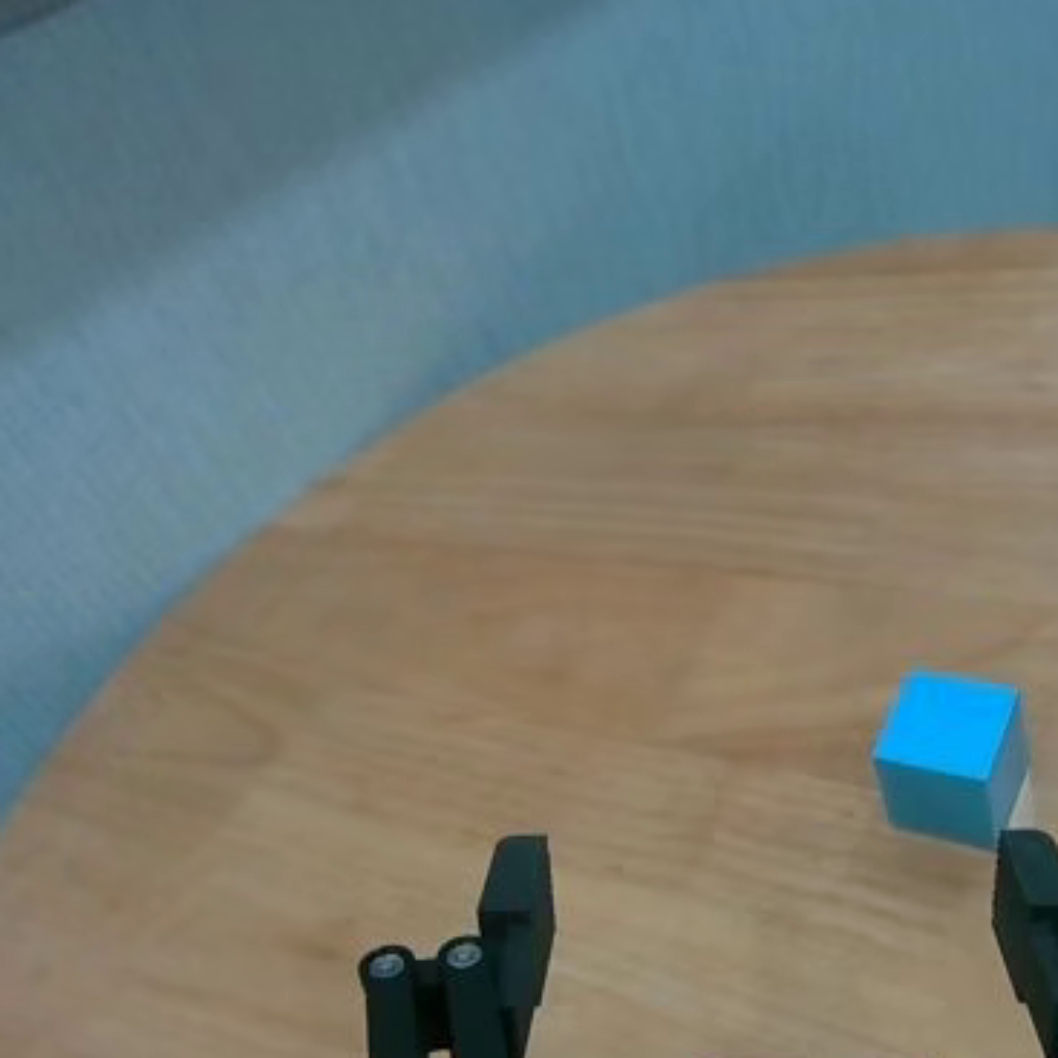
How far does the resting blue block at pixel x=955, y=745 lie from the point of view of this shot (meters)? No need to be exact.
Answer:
It's roughly 0.28 m from the lens.
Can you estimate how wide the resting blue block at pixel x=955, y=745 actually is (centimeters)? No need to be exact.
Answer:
Best guess: 4 cm.
